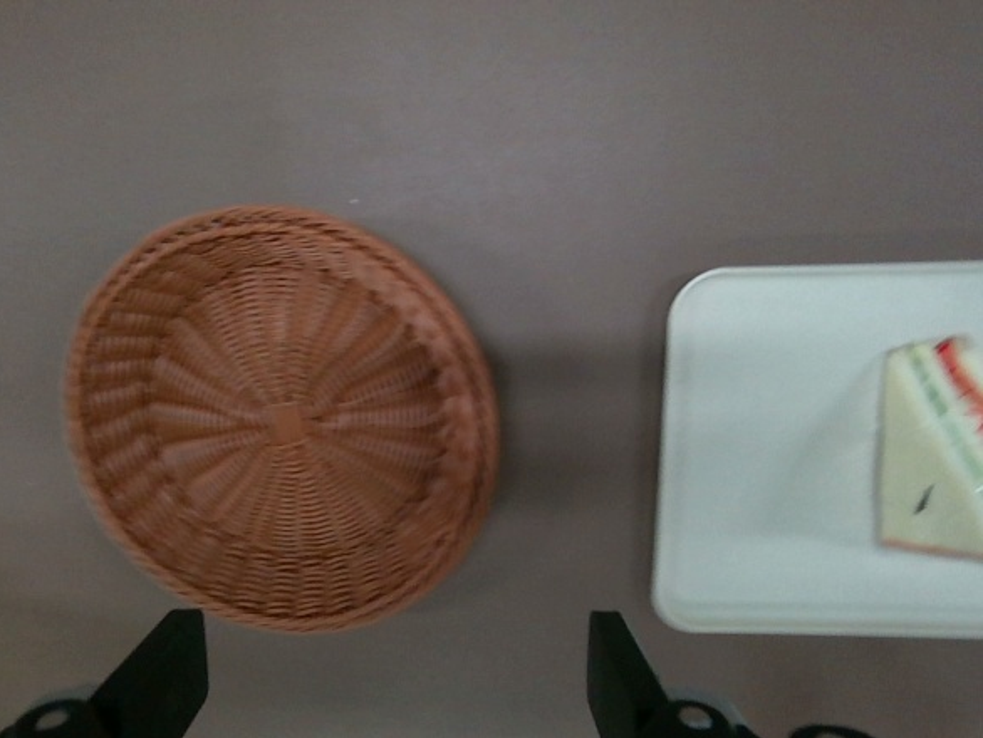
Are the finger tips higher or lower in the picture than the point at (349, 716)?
Higher.
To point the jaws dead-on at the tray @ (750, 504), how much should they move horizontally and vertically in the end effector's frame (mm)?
229 millimetres to the right, 64 millimetres down.
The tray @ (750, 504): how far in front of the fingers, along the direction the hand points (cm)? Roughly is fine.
29 centimetres.
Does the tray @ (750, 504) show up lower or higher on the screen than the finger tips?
Higher.
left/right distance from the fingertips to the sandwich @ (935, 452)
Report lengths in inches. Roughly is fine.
14 inches to the right.
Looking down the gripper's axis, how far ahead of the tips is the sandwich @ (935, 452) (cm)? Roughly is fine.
28 centimetres.
